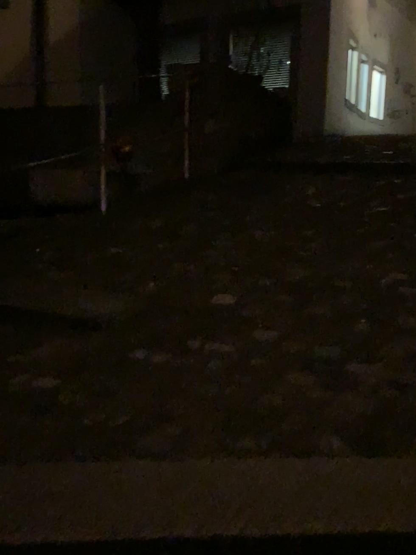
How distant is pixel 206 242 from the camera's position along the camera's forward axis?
11.4 ft

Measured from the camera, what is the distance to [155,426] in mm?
1769

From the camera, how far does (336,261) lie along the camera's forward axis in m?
3.17

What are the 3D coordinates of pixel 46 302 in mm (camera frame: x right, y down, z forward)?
(-644, 101, 2737)

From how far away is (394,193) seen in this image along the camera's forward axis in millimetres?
4536

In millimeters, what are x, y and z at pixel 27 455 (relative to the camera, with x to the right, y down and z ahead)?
(-426, 421, 1614)

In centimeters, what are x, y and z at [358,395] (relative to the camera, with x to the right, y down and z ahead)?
(44, 34, 196)

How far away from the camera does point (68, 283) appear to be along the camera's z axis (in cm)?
293

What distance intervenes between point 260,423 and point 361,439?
0.27 metres

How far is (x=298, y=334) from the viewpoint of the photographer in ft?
7.84

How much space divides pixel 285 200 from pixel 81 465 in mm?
3039

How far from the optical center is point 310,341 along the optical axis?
92.1 inches

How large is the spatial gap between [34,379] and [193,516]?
0.86m

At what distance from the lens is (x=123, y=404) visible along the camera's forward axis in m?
1.90

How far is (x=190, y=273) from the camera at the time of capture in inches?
119
